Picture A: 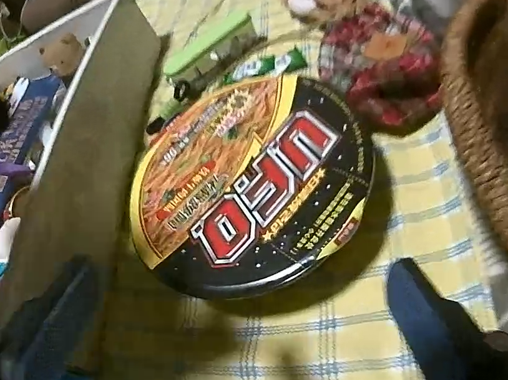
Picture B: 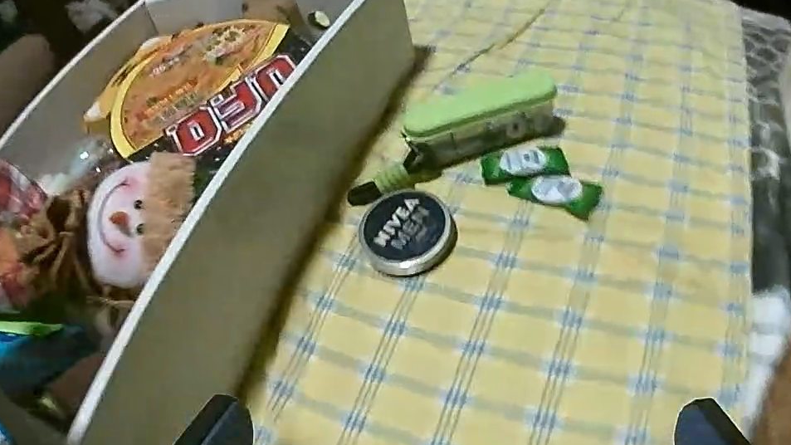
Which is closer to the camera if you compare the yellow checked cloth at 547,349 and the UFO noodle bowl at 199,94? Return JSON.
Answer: {"result": "yellow checked cloth"}
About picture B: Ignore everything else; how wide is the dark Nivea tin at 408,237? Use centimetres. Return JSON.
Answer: {"result_cm": 5.6}
